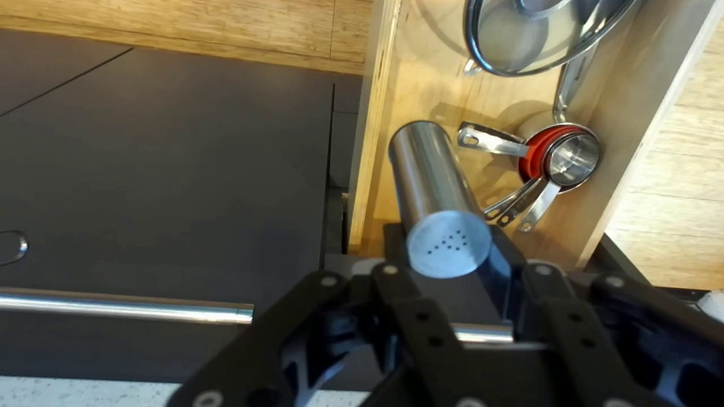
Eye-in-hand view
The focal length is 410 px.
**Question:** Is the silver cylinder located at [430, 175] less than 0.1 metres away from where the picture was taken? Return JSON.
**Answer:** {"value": false}

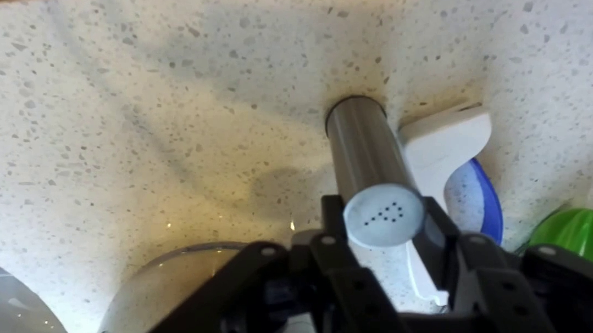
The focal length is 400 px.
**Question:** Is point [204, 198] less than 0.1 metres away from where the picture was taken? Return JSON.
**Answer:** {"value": false}

